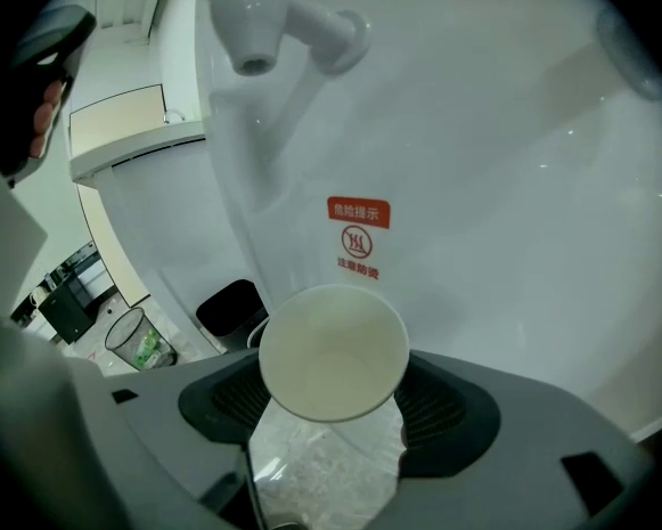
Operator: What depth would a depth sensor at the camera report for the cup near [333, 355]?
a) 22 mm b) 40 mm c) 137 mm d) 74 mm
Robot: d)
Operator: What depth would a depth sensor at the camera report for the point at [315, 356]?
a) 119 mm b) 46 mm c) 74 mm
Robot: c)
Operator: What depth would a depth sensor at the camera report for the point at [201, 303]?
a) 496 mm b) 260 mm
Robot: a)
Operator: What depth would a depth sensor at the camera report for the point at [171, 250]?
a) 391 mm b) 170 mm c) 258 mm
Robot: a)
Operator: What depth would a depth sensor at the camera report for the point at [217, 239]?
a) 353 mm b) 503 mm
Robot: b)
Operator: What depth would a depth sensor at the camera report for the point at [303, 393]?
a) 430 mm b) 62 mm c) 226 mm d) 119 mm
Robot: b)
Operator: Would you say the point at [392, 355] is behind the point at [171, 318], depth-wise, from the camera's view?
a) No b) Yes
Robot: a)
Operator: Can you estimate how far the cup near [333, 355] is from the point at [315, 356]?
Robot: 8 mm
